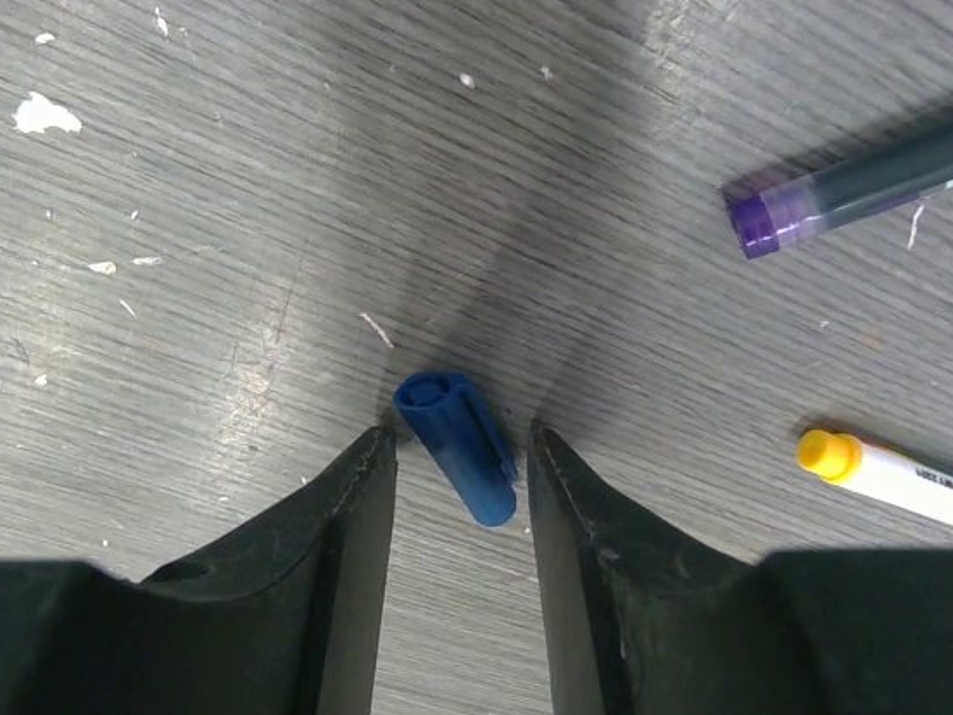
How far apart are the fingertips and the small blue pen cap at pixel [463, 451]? 0.010 m
